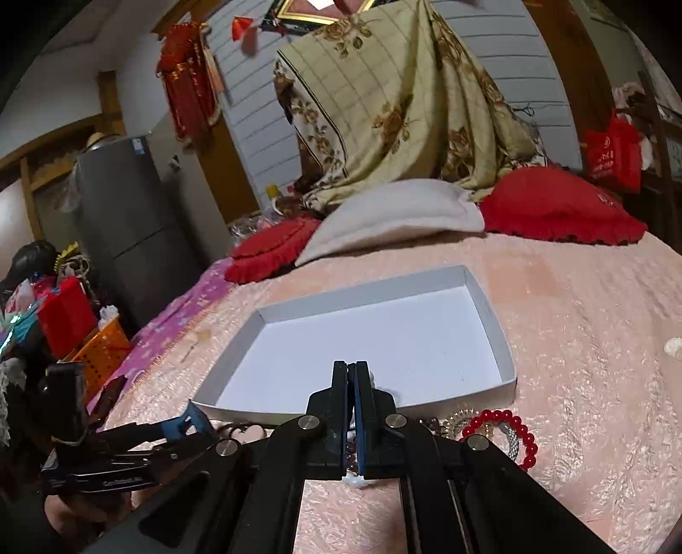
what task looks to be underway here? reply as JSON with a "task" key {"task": "probably picking up bracelets and placing them in the box on the bed"}
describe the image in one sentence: A black gripper points at a shallow white box on a pink bedspread, with bracelets beside the box, a second gripper at left, and cushions, a draped floral cloth and a grey fridge behind.
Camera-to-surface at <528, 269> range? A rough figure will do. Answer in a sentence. By my estimate, the surface at <528, 269> is 0.30 m from the camera.
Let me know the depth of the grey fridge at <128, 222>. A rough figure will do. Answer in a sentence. The distance between the lens and the grey fridge at <128, 222> is 1.08 m.
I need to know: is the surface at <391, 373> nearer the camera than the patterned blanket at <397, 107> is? Yes.
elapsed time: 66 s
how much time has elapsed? 66 s have elapsed.
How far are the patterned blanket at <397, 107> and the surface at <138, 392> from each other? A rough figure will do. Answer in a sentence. distance from the patterned blanket at <397, 107> to the surface at <138, 392> is roughly 1.21 m
